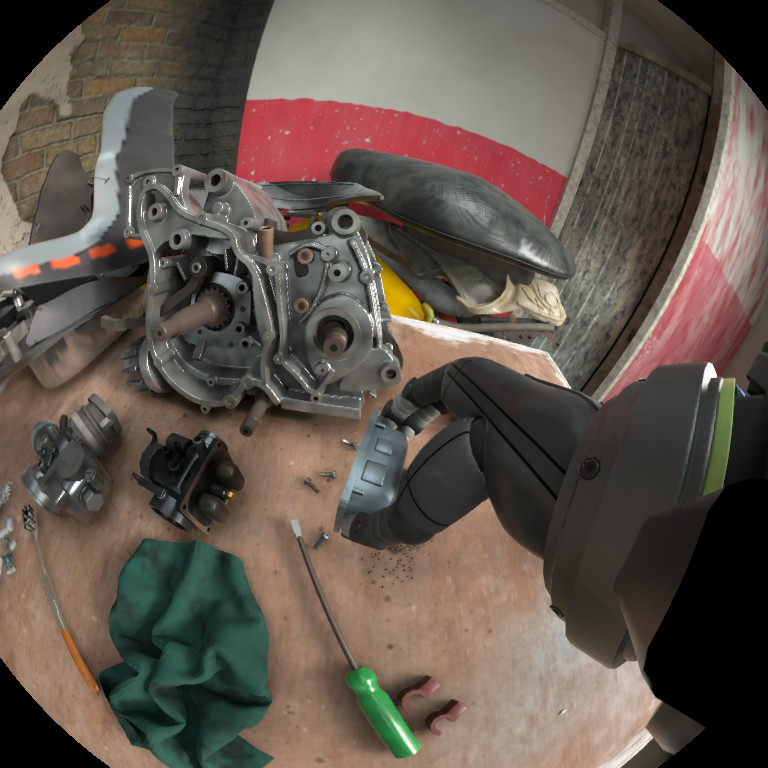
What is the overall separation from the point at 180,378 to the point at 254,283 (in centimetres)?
12.0

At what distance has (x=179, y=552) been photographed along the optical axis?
14.5cm

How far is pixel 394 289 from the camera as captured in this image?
0.692 m

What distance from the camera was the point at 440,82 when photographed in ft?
2.024

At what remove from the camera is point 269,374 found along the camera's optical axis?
231 millimetres

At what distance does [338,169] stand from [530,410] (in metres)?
0.917

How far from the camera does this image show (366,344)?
22.7 centimetres

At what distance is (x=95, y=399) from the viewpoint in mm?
158

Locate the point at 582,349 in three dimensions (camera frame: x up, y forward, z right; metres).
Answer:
(0.172, 1.172, 0.991)

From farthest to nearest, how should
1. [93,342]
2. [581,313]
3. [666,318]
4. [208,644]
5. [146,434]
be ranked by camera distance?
[581,313], [666,318], [93,342], [146,434], [208,644]

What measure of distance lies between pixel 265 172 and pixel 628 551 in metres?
1.319

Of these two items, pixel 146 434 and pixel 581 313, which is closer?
pixel 146 434

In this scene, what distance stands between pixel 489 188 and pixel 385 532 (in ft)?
2.289

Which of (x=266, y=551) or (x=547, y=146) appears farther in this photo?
(x=547, y=146)

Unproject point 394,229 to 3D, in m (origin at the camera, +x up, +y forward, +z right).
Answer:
(0.416, 0.688, 0.028)

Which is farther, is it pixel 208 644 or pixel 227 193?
pixel 227 193

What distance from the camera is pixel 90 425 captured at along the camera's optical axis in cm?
15.0

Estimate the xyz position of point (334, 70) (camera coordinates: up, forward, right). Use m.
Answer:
(1.171, 0.578, -0.185)

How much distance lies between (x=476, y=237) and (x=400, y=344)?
288mm

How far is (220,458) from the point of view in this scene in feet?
0.595

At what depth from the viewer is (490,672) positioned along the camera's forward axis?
122 mm

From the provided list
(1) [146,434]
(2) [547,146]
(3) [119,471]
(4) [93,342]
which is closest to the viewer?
(3) [119,471]

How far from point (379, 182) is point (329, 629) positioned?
82.5 cm
